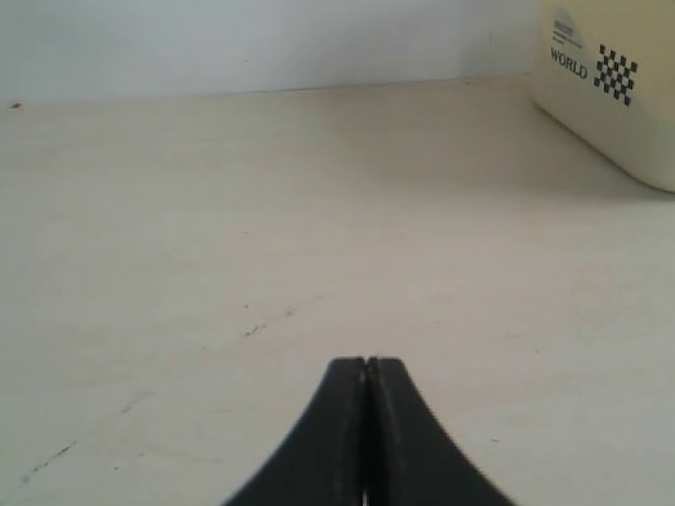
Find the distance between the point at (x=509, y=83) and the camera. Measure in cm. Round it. The camera is 65 centimeters from the point at (x=509, y=83).
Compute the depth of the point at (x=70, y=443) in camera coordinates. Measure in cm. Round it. 32 centimeters from the camera.
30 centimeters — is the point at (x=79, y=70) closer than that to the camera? no
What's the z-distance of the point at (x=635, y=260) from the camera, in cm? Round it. Its depth is about 41 centimeters.
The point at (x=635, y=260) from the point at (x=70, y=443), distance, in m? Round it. They're about 0.35 meters apart.
